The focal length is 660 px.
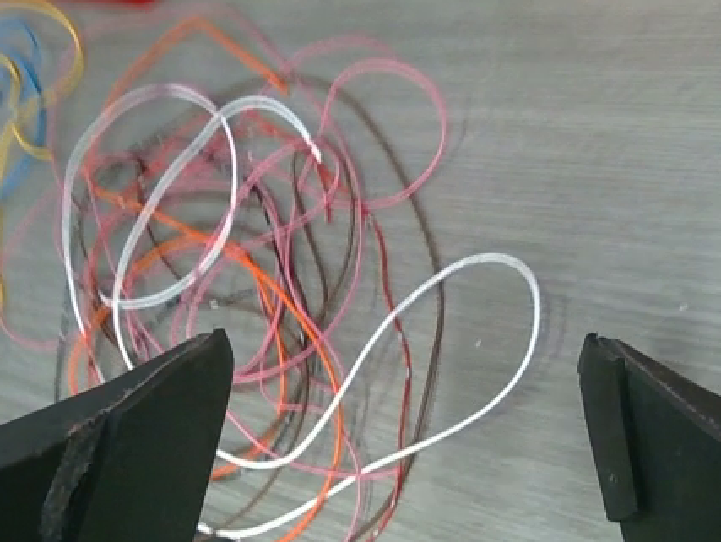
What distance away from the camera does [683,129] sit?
8.89 inches

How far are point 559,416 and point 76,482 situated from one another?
0.184 meters

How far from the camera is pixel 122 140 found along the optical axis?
36.3 centimetres

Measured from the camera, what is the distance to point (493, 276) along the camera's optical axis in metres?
0.253

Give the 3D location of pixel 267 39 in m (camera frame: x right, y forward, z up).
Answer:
(-0.044, 0.324, 0.112)

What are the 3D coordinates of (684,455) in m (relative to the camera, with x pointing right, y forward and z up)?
(0.048, 0.094, -0.028)

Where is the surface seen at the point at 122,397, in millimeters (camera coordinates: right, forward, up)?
(-37, 105, -20)

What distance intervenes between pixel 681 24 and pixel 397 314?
15.3cm

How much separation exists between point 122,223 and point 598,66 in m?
0.247

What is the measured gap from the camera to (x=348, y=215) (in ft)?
0.943

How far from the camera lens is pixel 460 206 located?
26.4 centimetres

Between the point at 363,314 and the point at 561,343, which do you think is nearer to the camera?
the point at 561,343

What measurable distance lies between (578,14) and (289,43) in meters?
0.136

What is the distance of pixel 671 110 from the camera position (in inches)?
9.00

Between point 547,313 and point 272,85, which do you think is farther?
point 272,85

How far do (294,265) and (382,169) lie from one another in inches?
2.28

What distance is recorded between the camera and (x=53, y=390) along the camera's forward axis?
365 mm

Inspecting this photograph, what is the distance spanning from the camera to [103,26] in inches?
15.10

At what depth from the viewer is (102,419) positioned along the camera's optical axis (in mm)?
97

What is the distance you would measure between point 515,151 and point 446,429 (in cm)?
11.2

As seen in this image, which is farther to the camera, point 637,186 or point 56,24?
point 56,24

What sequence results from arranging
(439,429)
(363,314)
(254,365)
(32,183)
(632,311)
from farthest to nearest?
(32,183)
(254,365)
(363,314)
(439,429)
(632,311)

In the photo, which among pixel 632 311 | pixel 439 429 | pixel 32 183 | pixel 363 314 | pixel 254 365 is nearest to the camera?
pixel 632 311
